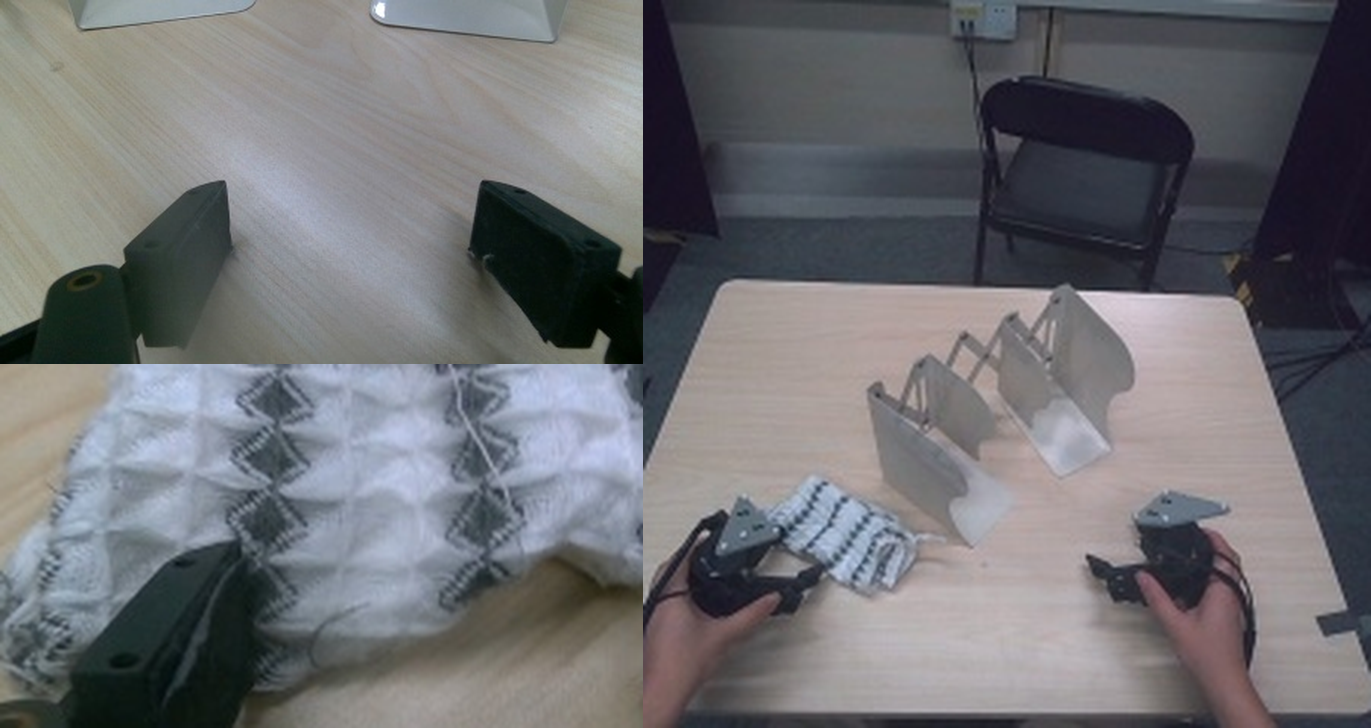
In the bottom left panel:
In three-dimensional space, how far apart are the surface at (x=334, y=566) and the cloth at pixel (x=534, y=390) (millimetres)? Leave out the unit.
42
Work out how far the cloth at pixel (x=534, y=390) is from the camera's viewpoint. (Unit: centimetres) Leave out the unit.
10.6
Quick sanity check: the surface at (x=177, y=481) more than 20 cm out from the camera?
nope
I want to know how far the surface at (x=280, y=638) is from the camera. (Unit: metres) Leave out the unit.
0.100
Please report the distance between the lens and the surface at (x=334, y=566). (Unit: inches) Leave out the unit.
4.2
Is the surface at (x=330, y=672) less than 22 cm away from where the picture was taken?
yep
